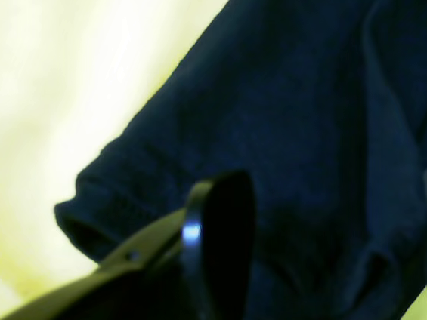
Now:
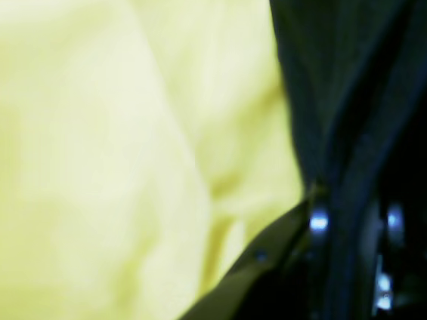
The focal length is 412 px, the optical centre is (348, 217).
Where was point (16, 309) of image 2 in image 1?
out of view
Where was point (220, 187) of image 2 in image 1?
out of view
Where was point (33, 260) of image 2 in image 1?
out of view
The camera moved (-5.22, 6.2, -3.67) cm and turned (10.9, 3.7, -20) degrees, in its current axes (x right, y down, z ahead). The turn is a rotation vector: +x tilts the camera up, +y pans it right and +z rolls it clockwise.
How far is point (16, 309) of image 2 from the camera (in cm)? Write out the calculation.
Same point in image 1: out of view, so can't triangulate
Estimated depth ~ 15.1 cm
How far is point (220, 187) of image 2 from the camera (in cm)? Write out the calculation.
Same point in image 1: out of view, so can't triangulate
Estimated depth ~ 18.5 cm
